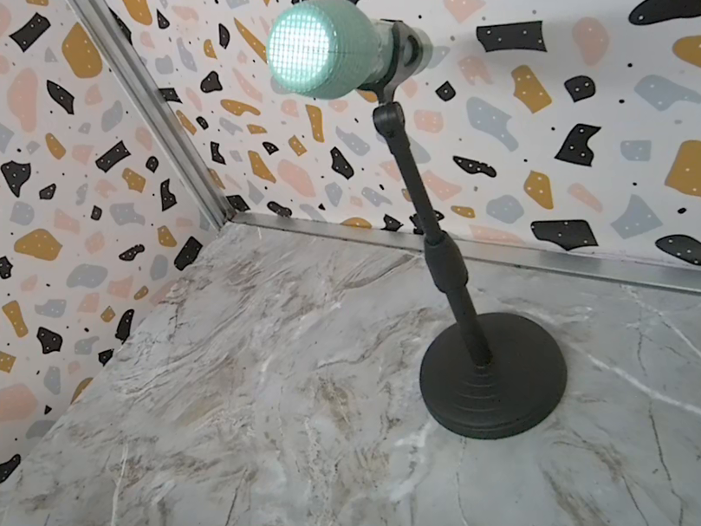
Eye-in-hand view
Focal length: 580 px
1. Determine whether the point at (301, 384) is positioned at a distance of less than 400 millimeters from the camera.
no
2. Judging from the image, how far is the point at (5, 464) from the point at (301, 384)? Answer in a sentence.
From the point at (5, 464) to the point at (301, 384) it is 471 millimeters.
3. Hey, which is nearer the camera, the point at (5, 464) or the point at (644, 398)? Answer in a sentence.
Out of the point at (5, 464) and the point at (644, 398), closest to the camera is the point at (644, 398).
